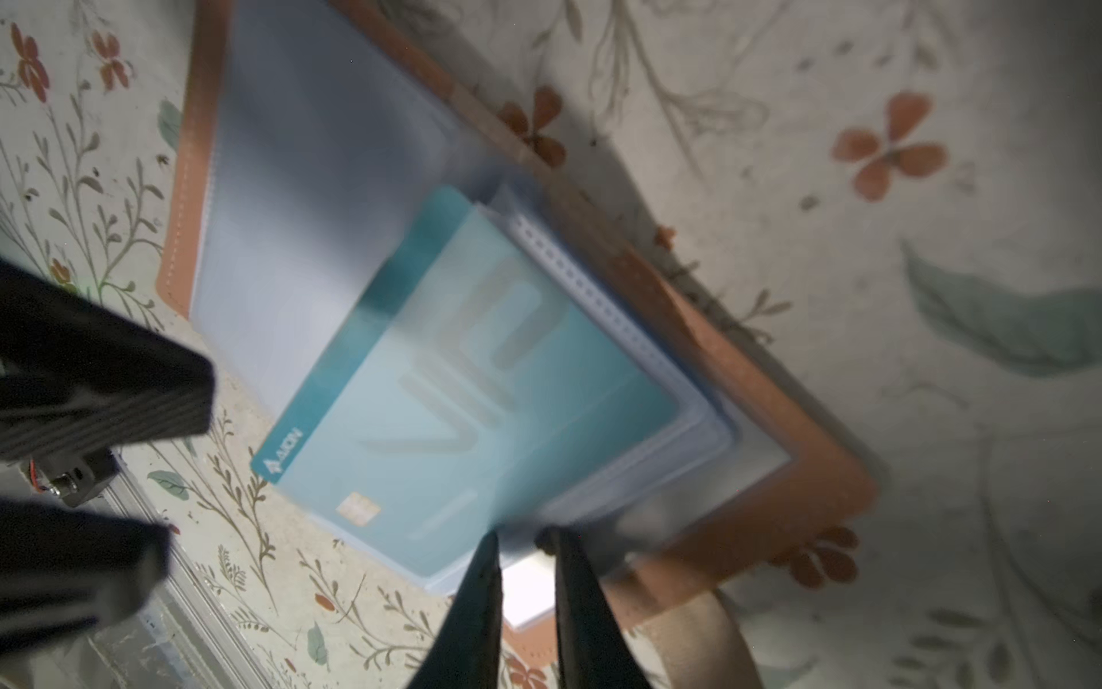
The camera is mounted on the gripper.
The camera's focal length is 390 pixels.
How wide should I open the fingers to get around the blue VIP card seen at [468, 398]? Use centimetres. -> 5.4 cm
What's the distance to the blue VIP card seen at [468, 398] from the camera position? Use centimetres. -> 7.8 cm
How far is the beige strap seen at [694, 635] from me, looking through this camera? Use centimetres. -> 8.7 cm
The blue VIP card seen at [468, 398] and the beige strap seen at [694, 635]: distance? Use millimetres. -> 72 mm
